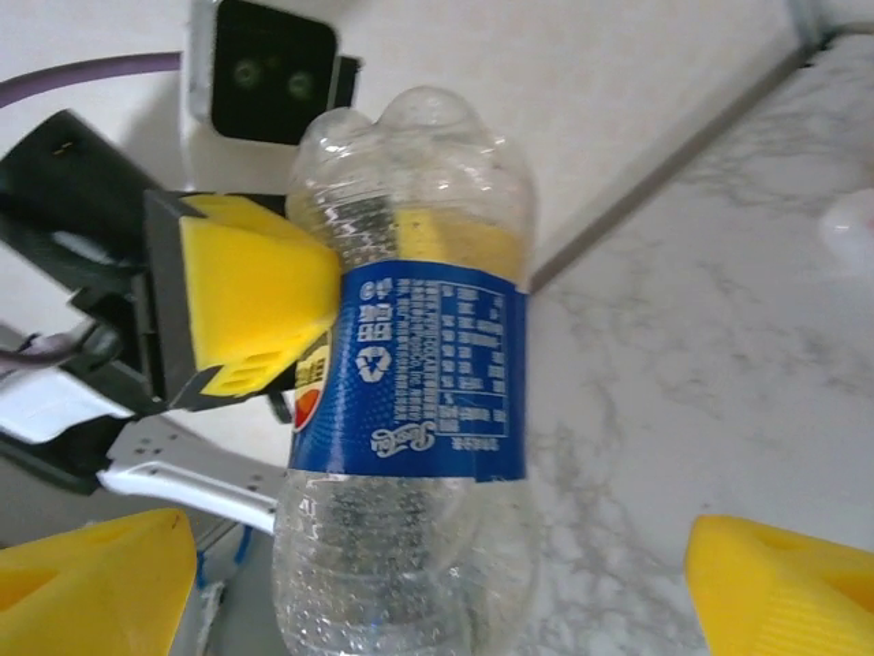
Input: From the jaws, how far left or right is the bottle seen at x=410, y=397?
Output: 0.6 cm to the left
Input: Find the distance between the bottle seen at x=410, y=397 and the camera.
Output: ~10.7 cm
